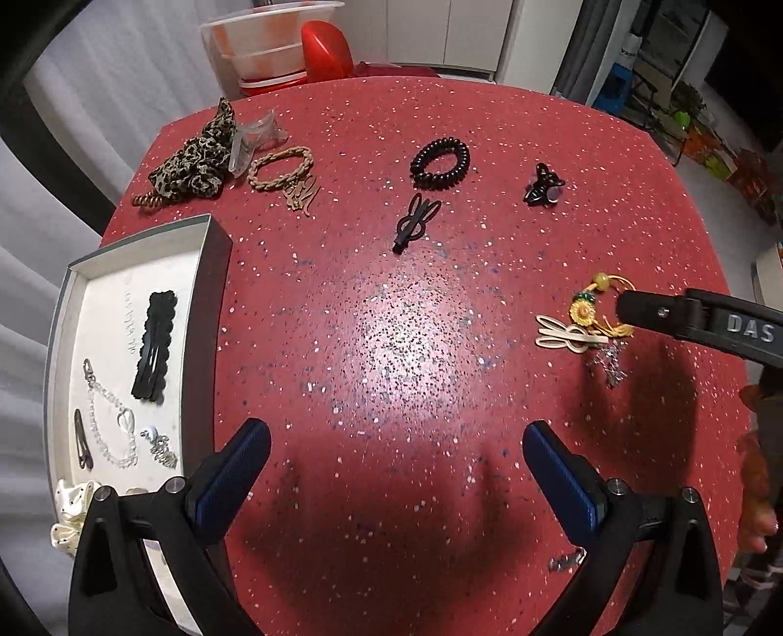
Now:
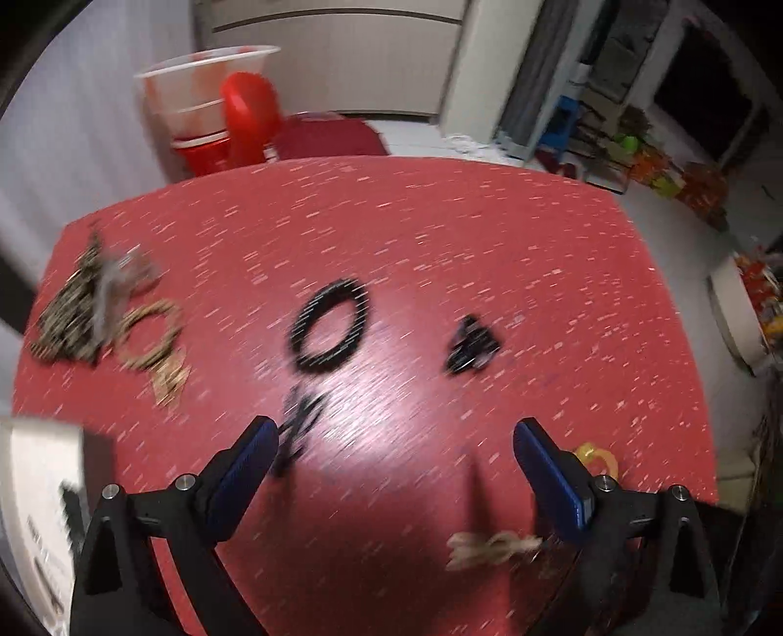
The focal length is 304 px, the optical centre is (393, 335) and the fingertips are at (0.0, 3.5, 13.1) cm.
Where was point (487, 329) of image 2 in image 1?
[554, 174]
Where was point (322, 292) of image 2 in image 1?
[433, 143]
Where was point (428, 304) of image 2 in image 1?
[509, 165]
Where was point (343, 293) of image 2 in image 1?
[448, 147]
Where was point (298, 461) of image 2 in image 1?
[416, 241]
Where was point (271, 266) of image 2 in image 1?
[386, 133]
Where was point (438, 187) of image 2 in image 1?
[510, 104]
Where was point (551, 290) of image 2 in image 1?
[599, 178]
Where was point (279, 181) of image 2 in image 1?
[385, 87]
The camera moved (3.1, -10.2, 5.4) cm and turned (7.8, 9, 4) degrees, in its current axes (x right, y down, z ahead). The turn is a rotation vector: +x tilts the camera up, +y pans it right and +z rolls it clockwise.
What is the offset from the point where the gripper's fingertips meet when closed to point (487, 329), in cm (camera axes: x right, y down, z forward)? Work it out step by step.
Match in image 1: (554, 174)
Lens distortion: too large to triangulate
Depth ≈ 19.3 cm
Right of the camera ≈ 6.2 cm
Down from the camera ≈ -0.4 cm
Offset = (right, down, depth) − fingertips = (6.2, -0.4, 19.3) − (0.0, 3.5, 13.1) = (6.2, -3.9, 6.2) cm
Between the fingers? no
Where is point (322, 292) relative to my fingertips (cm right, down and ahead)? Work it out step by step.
Match in image 1: (433, 143)
Lens distortion: too large to triangulate
Depth ≈ 18.1 cm
Right of the camera = (x − centre x) × depth / focal length = (322 − 393) × 18.1 / 304 = -4.2 cm
Down from the camera = (y − centre y) × depth / focal length = (292 − 335) × 18.1 / 304 = -2.6 cm
Offset = (right, down, depth) − fingertips = (-4.2, -2.6, 18.1) − (0.0, 3.5, 13.1) = (-4.2, -6.1, 5.0) cm
Between the fingers? no
